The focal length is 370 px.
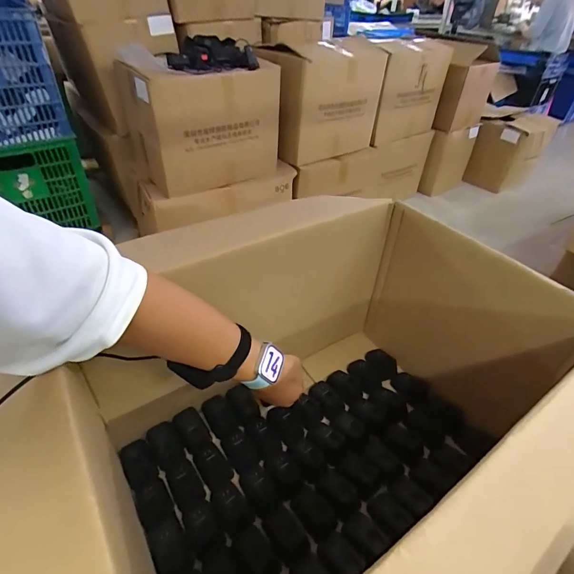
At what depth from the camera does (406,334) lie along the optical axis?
0.719 meters

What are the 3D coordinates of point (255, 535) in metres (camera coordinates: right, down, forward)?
(-0.043, 0.346, 0.511)

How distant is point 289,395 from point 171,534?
24.3cm

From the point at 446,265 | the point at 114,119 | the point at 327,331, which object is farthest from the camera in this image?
the point at 114,119

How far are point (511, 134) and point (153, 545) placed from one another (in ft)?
8.079

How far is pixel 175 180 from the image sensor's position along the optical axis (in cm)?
133.2

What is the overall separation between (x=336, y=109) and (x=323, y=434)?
1.301m

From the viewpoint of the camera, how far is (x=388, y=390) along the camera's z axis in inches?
27.34

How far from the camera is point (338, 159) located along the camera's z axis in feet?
5.479

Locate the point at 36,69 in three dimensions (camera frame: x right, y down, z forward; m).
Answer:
(-0.844, -0.732, 1.235)

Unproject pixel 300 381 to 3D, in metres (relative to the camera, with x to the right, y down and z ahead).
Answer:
(0.022, 0.150, 0.587)

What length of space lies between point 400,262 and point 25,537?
620 mm

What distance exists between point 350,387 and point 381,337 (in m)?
0.132

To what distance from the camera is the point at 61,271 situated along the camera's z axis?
264 mm

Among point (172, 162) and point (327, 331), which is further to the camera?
point (172, 162)

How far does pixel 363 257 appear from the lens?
68.5cm

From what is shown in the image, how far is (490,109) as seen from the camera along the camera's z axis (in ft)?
7.315

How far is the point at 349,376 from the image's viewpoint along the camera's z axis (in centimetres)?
71.1

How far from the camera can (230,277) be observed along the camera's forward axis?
53.0 cm

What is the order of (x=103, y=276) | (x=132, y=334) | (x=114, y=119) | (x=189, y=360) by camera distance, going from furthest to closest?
(x=114, y=119) > (x=189, y=360) > (x=132, y=334) > (x=103, y=276)

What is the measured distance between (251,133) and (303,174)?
0.325 metres

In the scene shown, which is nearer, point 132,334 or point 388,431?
point 132,334
